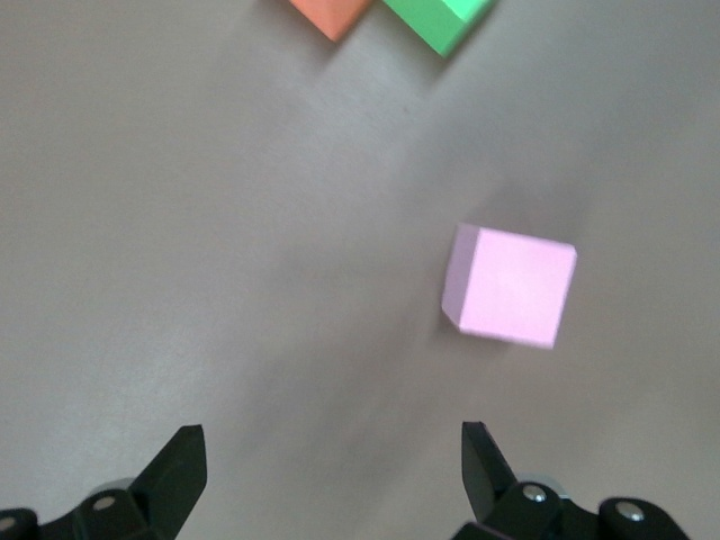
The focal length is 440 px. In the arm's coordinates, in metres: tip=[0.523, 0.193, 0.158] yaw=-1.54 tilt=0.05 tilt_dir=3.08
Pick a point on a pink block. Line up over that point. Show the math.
Pink block: pixel (507, 286)
Spot straight below the gripper: (346, 318)
Error right in the picture: about 0.098 m
Error up in the picture: about 0.034 m
Picture right, in the arm's axes = (cos(yaw), sin(yaw)) = (cos(-1.54), sin(-1.54)) = (0.031, -1.000)
Picture up, in the arm's axes = (-sin(yaw), cos(yaw)) = (1.000, 0.031)
Move = error right * picture right + error up * picture up = 0.098 * (0.031, -1.000) + 0.034 * (1.000, 0.031) = (0.037, -0.097) m
Goal = tip + move = (0.523, 0.193) + (0.037, -0.097) = (0.560, 0.096) m
Length of the move = sqrt(0.037^2 + (-0.097)^2) = 0.104 m
Lined up before moving (within 0.02 m)? 0.104 >= 0.02, so no
